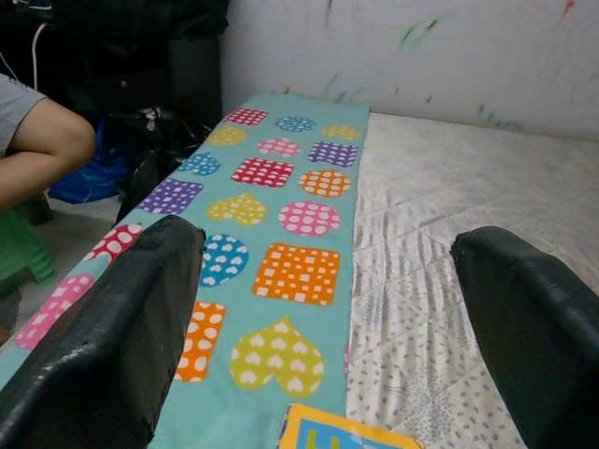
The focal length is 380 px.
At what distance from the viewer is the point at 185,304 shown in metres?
0.089

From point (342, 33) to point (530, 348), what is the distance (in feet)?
4.327

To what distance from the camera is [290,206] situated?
2.584 ft

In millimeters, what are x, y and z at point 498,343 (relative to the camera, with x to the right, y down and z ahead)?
(43, 27, 83)

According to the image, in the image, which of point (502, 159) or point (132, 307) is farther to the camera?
point (502, 159)

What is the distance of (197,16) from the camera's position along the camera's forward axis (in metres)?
0.992

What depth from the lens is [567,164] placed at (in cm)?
107.3

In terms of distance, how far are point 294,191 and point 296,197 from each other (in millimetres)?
27

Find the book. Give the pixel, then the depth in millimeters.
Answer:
(341, 434), 415 millimeters

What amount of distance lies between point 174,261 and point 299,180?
0.805 m

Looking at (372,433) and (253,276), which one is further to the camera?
(253,276)

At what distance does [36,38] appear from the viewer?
1.038 m

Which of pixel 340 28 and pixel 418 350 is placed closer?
pixel 418 350

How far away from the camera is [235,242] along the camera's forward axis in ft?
2.228

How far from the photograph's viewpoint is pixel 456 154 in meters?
1.063

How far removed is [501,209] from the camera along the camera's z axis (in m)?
0.845

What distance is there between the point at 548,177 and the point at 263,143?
0.751 m

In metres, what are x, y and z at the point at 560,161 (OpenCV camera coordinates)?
(0.733, -0.171, 1.082)
